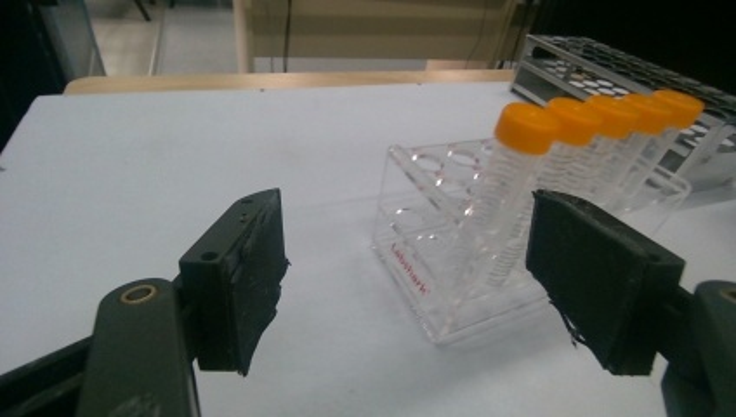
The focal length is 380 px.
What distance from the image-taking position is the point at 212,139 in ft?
1.059

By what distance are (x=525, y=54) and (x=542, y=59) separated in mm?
25

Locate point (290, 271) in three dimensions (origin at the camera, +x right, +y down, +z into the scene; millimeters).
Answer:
(-45, 37, 222)

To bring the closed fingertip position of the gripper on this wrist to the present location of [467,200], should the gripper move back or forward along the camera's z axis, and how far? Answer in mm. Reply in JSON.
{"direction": "forward", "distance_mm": 63}

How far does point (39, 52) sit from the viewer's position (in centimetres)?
106.1

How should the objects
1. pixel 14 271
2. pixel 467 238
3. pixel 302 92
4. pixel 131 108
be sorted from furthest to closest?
1. pixel 302 92
2. pixel 131 108
3. pixel 14 271
4. pixel 467 238

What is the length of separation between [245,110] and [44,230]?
0.200 metres

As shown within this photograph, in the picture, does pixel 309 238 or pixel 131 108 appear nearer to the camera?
pixel 309 238

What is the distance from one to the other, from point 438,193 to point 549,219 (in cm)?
8.6

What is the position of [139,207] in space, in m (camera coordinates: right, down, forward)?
(-0.150, -0.001, 0.246)

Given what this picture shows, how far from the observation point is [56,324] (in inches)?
7.00

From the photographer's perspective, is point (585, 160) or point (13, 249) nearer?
point (585, 160)

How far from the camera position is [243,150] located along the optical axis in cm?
31.6

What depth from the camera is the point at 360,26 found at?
5.140 feet

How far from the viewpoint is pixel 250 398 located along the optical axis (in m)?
0.163

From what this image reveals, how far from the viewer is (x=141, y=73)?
2084mm

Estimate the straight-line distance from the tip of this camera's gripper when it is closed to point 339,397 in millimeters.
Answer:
103

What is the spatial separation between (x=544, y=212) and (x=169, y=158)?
283 millimetres

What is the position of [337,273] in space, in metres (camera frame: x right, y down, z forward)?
(-0.018, 0.039, 0.225)

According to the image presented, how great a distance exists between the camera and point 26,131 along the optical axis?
29.6cm

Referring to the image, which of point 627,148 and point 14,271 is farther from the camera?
point 14,271

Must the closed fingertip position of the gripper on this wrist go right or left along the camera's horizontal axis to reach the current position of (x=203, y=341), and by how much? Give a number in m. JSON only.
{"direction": "left", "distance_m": 0.040}

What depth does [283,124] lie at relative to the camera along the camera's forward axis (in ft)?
1.180

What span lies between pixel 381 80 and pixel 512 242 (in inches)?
16.86

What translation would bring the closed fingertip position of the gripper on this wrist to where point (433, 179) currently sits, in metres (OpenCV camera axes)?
(0.022, -0.016, 0.076)

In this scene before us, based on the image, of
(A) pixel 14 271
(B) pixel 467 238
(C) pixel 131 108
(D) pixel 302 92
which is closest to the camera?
(B) pixel 467 238

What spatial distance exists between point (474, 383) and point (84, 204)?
0.849 ft
